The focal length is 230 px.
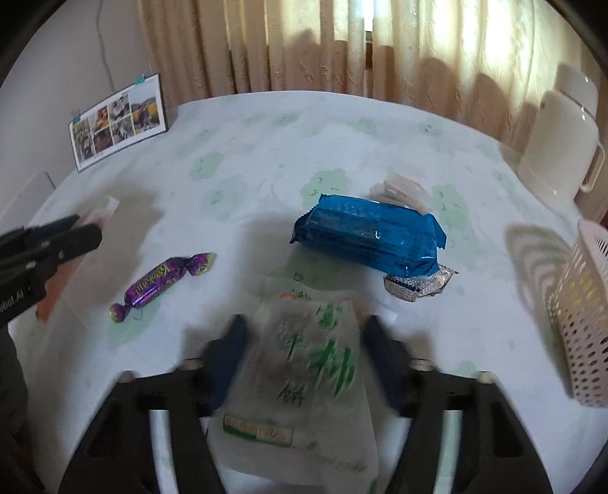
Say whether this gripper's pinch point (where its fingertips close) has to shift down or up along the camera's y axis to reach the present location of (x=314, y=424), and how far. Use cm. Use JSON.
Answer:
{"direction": "down", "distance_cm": 3.8}

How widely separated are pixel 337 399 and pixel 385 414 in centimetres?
2.8

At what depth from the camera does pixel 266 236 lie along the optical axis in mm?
170

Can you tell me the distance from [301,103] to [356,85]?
0.44 meters

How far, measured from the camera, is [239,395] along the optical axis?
0.316 feet

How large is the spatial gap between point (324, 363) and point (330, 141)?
0.26m

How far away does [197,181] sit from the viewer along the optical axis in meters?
0.23

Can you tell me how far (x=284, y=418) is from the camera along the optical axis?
3.47 inches

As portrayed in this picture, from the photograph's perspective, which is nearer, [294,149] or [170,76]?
[294,149]

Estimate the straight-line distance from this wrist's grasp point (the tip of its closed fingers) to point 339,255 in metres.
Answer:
0.04

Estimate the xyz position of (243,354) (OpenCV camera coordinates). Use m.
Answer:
(-0.027, 0.044, 0.096)

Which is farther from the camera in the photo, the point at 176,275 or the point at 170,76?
the point at 170,76

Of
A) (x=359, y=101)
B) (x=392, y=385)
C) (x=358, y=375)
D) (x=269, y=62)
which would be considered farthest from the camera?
(x=269, y=62)

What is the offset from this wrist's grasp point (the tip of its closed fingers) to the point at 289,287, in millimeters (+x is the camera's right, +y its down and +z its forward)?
(-10, -18, 12)

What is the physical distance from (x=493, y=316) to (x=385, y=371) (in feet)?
0.34

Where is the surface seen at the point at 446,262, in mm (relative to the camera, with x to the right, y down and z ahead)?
(103, 3, 148)

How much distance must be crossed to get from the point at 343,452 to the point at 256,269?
0.12 meters

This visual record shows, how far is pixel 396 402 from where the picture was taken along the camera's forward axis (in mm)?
65

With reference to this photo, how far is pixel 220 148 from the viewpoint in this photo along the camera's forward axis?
27.8cm

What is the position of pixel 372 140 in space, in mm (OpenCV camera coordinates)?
(90, -154, 273)

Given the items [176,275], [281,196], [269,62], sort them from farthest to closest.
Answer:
[269,62] > [281,196] > [176,275]

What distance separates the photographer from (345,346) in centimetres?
10.6

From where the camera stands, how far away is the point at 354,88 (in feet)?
2.06

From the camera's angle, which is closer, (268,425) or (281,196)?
(268,425)

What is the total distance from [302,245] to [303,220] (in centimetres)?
1.9

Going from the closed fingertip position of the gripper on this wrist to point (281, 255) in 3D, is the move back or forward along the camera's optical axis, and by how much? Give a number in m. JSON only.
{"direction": "forward", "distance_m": 0.028}

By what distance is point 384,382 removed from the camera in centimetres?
7.8
